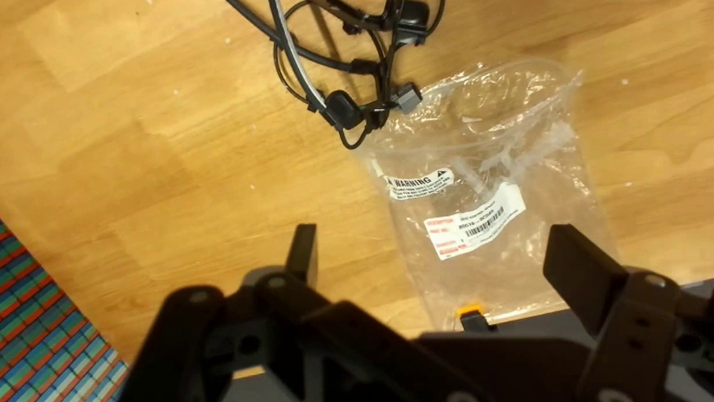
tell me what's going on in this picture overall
a dark gripper is reaching in over a light wooden surface. a clear plastic bag with a warning label and a barcode label lies on it, next to a tangle of black cables at the top. in the lower left corner there's a colorful patterned area with rows of red, green and blue.
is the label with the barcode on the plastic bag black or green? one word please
white
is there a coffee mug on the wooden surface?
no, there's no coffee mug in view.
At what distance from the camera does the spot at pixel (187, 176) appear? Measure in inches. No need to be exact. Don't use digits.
Twenty inches
